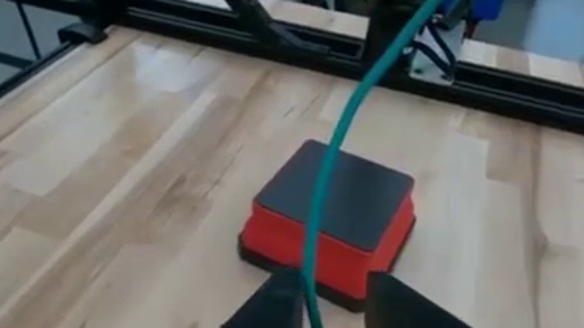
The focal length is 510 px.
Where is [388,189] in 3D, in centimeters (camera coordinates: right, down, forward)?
(7.2, 2.0, 38.1)

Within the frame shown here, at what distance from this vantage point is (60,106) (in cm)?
52.5

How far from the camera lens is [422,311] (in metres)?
0.082

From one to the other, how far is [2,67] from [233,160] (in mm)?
1818

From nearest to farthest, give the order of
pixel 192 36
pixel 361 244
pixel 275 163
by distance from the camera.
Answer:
pixel 361 244
pixel 275 163
pixel 192 36

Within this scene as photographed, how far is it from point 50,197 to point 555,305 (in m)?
0.413

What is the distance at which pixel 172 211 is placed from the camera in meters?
0.422

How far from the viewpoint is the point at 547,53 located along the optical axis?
1.825 metres

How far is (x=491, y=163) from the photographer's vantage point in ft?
1.666

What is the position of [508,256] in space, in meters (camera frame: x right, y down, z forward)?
(0.177, 0.077, 0.411)

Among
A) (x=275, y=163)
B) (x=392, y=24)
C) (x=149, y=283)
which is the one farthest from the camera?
(x=392, y=24)

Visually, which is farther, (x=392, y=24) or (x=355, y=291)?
(x=392, y=24)

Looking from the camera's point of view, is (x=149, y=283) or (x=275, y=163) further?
(x=275, y=163)

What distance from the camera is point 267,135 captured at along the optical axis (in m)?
0.515

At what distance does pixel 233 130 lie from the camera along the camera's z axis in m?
0.518

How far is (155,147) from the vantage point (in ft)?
1.599

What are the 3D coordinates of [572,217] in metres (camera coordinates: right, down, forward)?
(0.253, 0.049, 0.454)

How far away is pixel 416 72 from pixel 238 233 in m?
0.310

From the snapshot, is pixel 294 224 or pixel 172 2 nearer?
pixel 294 224

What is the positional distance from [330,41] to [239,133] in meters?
0.210

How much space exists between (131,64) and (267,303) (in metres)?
0.569

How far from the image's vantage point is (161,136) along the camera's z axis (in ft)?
1.645

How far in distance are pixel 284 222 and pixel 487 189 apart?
0.225 metres
